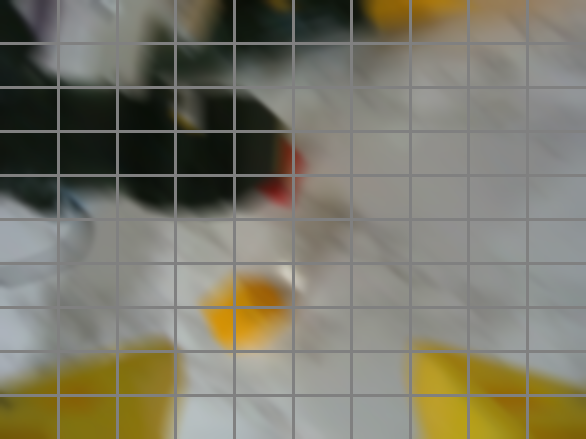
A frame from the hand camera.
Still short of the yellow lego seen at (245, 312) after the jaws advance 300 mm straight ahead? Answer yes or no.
no
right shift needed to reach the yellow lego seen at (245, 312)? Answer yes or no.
no
